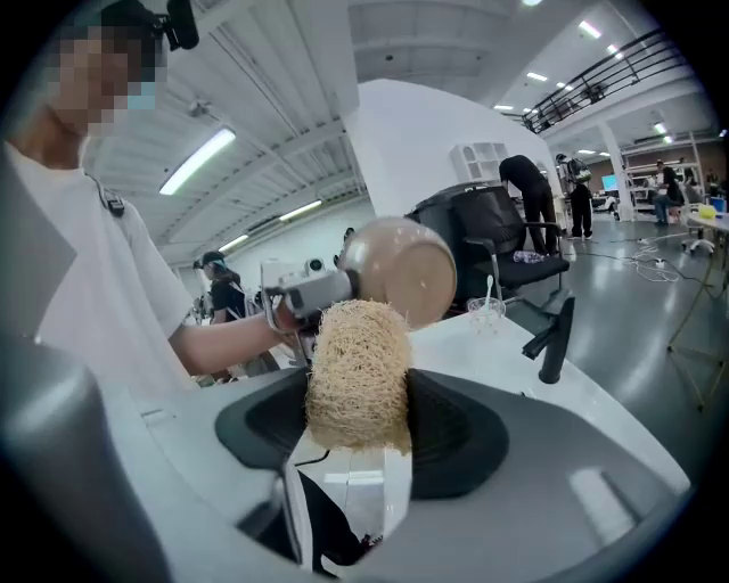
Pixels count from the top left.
extra camera distance the spot at pixel <297, 251> compared to the bowl at <401, 270>:
185.2 in
the spot at pixel <243, 182> z distance from camera:
85.7 in
camera depth of the scrubber at <355, 375>:
3.3 in
the scrubber at <355, 375> / the bowl at <401, 270> distance:
2.9 in
proximity winner the spot at pixel <384, 191> vs the spot at pixel <345, 179>:
the spot at pixel <384, 191>
sensor-to-spot at pixel <418, 338> distance:
21.4 in
